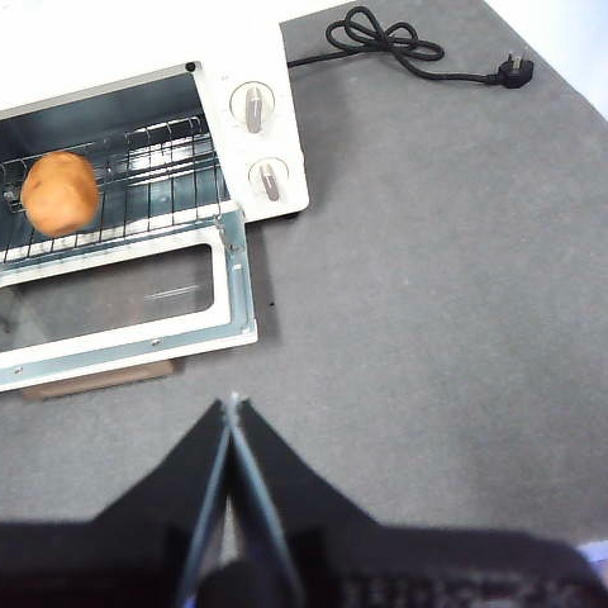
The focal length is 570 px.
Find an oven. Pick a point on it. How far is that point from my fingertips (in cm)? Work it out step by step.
Where the fingertips would meet: pixel (235, 412), depth ≈ 13.4 cm
Oven: pixel (190, 138), depth ≈ 64.2 cm
Forward = object depth - fingertip depth = 64.2 - 13.4 = 50.8 cm
Right of the fingertips ≈ -5.1 cm
Down from the fingertips ≈ -21.0 cm
Distance = √(forward² + right² + down²) = √(50.8² + (-5.1)² + (-21.0)²) = 55.2 cm
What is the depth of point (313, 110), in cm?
70.2
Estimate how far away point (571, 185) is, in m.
0.540
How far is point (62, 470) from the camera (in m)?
0.467
